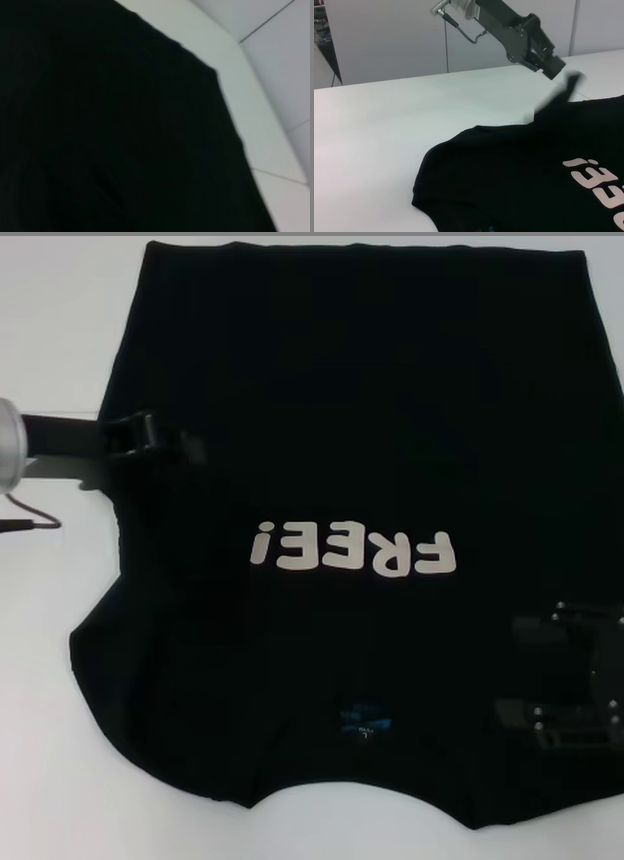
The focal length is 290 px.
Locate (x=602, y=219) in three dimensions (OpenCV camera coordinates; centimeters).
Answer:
(14.2, 11.1, 32.2)

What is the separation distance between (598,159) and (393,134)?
33.0 cm

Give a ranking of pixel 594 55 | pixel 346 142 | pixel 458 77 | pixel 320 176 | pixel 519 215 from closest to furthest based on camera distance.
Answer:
pixel 519 215, pixel 320 176, pixel 346 142, pixel 458 77, pixel 594 55

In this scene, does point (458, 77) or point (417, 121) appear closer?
point (417, 121)

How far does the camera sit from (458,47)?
86.4 centimetres

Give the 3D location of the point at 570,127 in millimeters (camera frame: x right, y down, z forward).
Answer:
(163, 18, 489)

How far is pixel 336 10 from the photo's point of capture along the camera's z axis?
31.91 inches

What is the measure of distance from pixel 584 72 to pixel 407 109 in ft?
1.572

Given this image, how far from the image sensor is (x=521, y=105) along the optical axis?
60.2 cm

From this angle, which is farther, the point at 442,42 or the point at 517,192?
the point at 442,42

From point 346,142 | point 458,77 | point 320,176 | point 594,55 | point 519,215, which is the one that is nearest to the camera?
point 519,215

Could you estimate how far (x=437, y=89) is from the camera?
69.6 centimetres

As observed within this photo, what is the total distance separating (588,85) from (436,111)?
14.46 inches

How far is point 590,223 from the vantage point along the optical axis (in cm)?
31.6

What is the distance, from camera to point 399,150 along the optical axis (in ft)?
1.514

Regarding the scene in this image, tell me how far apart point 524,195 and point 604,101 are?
1.119 ft

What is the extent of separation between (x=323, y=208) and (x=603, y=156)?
1.242 feet

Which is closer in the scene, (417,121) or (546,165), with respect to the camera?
(546,165)

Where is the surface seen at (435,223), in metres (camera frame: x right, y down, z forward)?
(-0.040, 0.118, 0.324)

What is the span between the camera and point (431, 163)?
1.369 feet

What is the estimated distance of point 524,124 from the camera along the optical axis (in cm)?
50.3

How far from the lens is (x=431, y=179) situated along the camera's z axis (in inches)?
15.22

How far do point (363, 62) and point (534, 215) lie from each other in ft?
2.408
